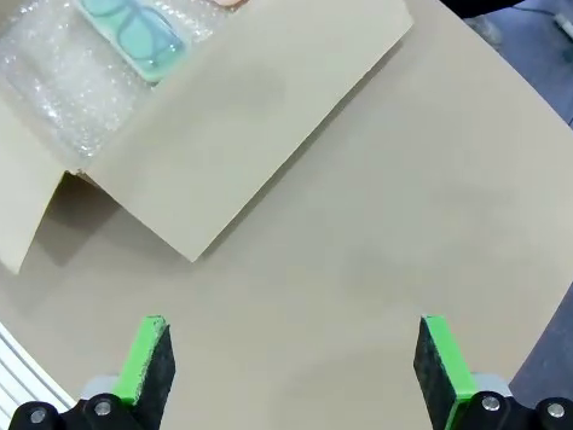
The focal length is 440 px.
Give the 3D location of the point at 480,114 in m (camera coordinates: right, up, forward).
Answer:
(0.218, 0.116, 0.453)

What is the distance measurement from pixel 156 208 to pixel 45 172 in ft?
0.315

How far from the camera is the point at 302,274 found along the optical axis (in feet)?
1.357

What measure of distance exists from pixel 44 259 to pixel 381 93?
1.267 feet

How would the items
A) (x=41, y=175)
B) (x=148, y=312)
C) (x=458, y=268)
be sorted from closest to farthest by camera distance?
(x=41, y=175) → (x=148, y=312) → (x=458, y=268)

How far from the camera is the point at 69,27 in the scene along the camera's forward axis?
16.15 inches

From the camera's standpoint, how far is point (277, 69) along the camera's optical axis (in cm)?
36.4

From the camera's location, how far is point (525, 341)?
1.405 feet

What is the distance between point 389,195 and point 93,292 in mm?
308

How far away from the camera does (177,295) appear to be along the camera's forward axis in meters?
0.400

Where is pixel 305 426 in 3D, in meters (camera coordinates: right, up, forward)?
(0.015, -0.208, 0.396)

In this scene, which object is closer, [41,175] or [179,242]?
[41,175]

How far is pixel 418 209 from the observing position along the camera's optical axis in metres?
0.432

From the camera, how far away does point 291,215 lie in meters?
0.419

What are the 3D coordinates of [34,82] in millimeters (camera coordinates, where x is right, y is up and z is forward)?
(-270, 138, 397)

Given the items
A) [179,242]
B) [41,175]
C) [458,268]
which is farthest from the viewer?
[458,268]

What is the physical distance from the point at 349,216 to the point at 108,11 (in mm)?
324

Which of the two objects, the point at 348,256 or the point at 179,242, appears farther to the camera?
the point at 348,256

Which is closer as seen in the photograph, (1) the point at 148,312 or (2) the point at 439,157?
(1) the point at 148,312

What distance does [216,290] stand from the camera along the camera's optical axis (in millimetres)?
404

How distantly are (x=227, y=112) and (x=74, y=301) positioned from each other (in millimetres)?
234

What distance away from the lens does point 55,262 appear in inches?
15.41

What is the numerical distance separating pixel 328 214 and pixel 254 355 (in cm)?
15.3
